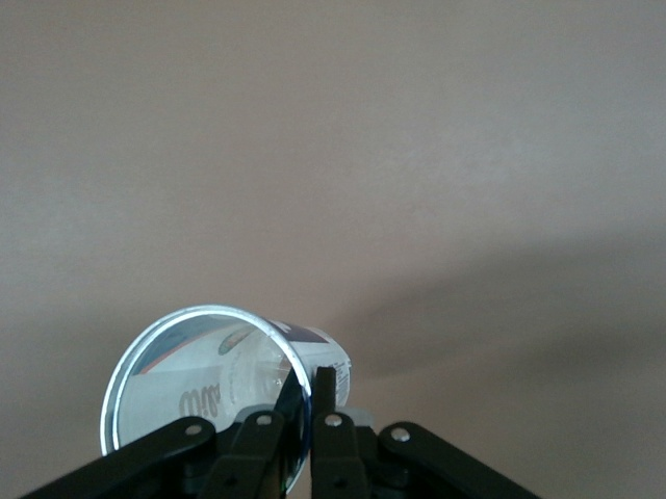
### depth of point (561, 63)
About 44.6 centimeters.

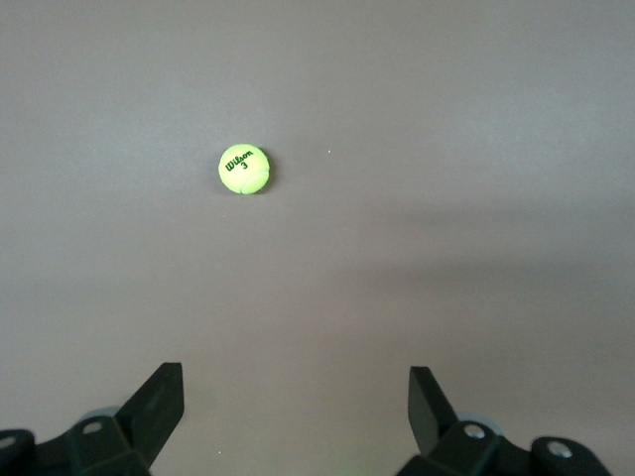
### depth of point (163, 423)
About 13.5 centimeters.

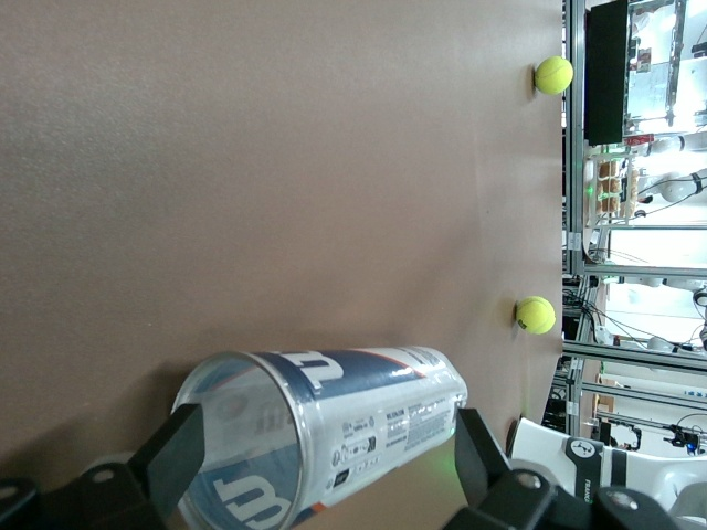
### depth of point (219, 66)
About 20.0 centimeters.

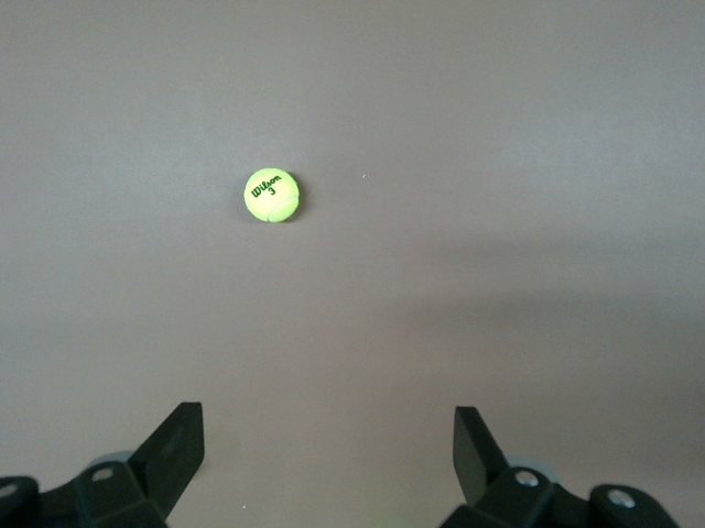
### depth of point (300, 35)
About 54.7 centimeters.

